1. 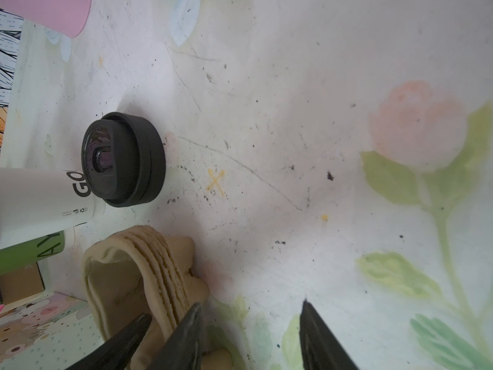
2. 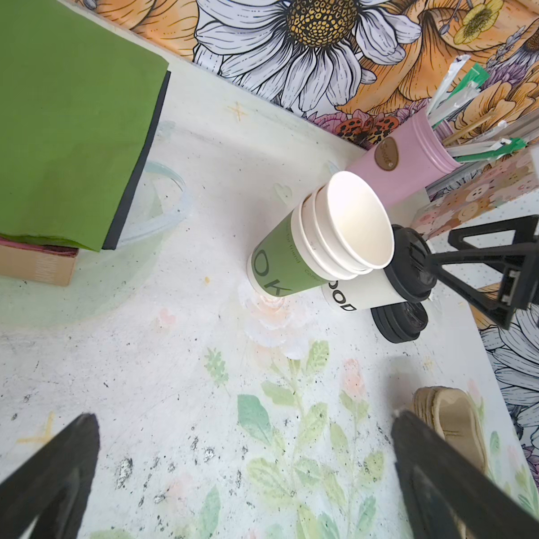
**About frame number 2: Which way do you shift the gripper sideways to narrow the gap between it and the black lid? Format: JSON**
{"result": "right"}

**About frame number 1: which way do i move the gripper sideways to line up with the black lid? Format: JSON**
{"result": "left"}

